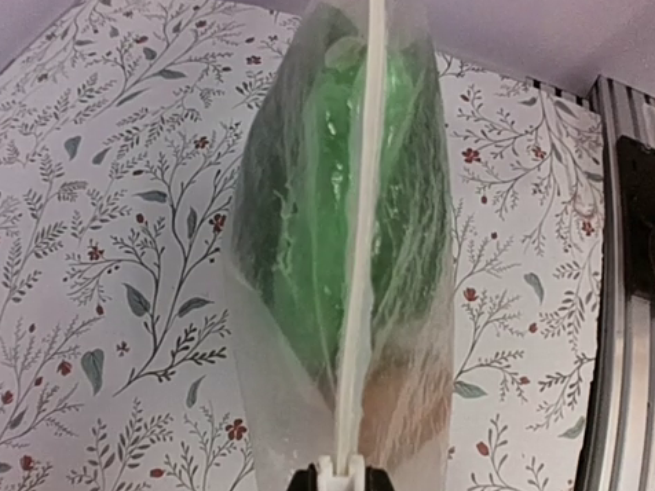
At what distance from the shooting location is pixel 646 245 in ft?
1.215

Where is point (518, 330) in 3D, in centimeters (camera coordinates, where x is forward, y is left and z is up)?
(33.5, -14.6, -6.5)

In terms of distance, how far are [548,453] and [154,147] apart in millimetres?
414

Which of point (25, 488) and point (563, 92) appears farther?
point (563, 92)

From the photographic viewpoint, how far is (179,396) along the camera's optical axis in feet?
0.983

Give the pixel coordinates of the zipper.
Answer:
(366,202)

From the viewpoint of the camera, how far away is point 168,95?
0.443 meters

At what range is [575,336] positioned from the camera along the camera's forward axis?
1.095 feet

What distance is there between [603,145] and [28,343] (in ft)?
1.931

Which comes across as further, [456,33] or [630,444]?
[456,33]

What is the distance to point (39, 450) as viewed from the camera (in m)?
0.270

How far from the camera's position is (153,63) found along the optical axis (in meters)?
0.469

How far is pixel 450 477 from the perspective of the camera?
28.0cm

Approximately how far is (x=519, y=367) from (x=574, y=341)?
0.185ft

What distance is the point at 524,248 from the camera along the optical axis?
1.222 ft

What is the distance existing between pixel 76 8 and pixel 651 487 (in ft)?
2.749

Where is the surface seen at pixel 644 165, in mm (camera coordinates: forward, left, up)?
(422, -341, 87)

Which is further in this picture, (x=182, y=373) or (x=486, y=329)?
(x=486, y=329)
